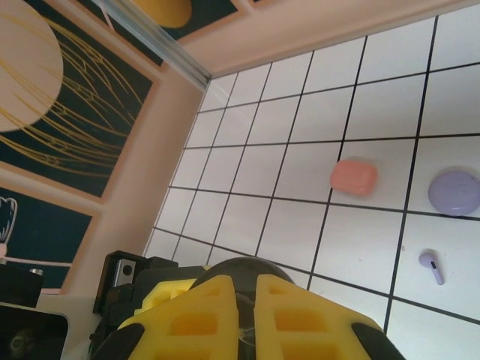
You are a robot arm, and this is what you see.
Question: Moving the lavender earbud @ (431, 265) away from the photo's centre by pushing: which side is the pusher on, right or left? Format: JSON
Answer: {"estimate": "left"}

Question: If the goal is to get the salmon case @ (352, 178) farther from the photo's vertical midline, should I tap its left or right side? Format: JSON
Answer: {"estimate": "left"}

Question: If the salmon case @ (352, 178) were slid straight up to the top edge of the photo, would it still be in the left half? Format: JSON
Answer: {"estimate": "no"}

